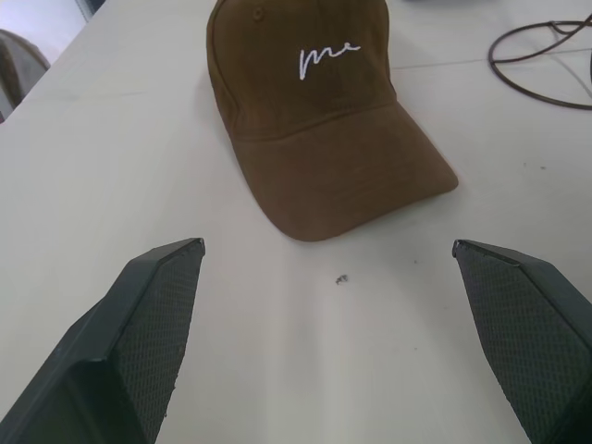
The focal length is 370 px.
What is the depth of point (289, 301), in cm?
22.6
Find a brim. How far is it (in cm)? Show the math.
Pixel: (329, 178)
Endpoints: (253, 196), (439, 153)
Apparent size = sqrt((439 - 253)^2 + (196 - 153)^2) = 191 px
Physical size: about 14.8 cm
Distance = focal length * physical size / apparent size = 370 * 14.8 / 191 = 28.7 cm
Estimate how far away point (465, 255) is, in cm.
9.8
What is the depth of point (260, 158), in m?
0.295
